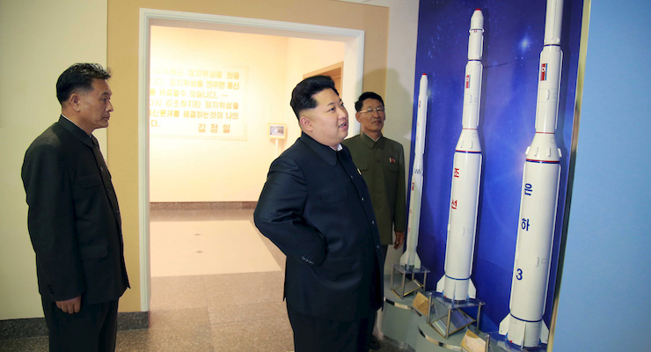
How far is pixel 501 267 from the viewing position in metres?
2.54

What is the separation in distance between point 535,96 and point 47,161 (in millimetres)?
2263

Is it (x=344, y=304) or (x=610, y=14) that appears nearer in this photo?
(x=610, y=14)

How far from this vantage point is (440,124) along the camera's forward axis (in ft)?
10.5

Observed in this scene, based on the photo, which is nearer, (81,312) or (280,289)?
(81,312)

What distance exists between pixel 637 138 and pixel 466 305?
1.54m

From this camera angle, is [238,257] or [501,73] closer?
[501,73]

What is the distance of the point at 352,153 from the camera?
9.96 feet

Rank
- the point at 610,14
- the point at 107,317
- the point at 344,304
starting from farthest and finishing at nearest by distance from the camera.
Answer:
the point at 107,317, the point at 344,304, the point at 610,14

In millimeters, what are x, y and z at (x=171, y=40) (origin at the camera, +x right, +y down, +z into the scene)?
(-2427, -2135, 6980)

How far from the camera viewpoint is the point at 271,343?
3.00m

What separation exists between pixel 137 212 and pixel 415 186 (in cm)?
199

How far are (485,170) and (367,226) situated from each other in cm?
130

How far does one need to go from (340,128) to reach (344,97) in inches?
78.3

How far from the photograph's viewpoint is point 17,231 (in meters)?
2.97

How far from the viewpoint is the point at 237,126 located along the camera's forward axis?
7.46 meters

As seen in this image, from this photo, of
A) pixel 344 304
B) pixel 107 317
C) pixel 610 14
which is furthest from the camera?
pixel 107 317

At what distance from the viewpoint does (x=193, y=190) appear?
7.29 meters

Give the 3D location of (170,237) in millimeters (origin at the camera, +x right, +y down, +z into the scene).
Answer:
(-1961, 772, 5578)

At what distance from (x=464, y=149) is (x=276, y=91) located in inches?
218

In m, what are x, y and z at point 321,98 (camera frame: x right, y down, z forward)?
(-0.01, -0.29, 1.65)

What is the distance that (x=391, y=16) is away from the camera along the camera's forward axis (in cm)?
349

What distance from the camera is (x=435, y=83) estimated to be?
10.7ft
